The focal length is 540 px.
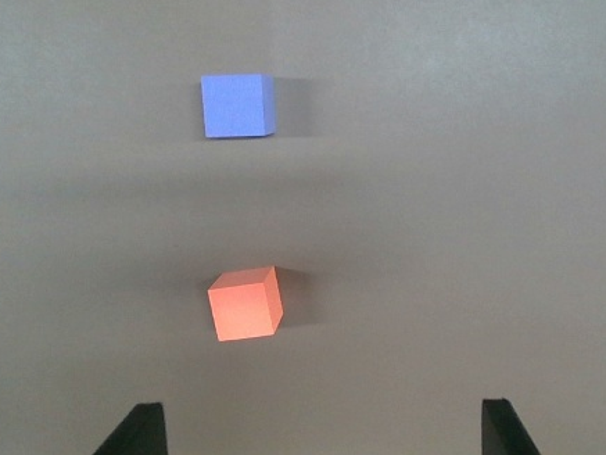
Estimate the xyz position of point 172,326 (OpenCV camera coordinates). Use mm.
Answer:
(-154, 119, 665)

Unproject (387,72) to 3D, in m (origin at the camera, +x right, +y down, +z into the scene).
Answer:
(0.090, -0.165, 0.561)

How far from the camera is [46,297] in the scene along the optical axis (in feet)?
2.221

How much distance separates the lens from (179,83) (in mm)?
595

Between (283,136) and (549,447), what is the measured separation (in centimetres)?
49.7

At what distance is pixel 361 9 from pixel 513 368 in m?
0.445

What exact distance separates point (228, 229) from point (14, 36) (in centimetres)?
30.8

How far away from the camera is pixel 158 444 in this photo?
15.4 centimetres

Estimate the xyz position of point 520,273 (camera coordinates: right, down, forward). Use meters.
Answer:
(0.249, 0.053, 0.592)

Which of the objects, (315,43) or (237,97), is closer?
(237,97)

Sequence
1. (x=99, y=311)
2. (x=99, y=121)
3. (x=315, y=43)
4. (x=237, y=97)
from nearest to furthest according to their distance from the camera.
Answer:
1. (x=237, y=97)
2. (x=315, y=43)
3. (x=99, y=121)
4. (x=99, y=311)

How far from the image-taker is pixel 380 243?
0.607 metres

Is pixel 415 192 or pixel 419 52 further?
pixel 415 192

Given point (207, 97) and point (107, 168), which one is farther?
point (107, 168)

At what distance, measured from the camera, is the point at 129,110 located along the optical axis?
1.999 feet

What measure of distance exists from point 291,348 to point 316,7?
38.8 cm

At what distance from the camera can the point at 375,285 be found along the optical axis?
0.620 metres

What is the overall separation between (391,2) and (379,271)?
29.3 centimetres

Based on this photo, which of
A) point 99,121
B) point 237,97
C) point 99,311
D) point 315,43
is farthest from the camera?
point 99,311

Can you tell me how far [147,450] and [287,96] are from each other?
482mm

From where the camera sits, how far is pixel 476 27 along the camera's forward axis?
1.763ft

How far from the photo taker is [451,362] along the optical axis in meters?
0.630

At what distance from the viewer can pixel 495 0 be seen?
1.733 feet
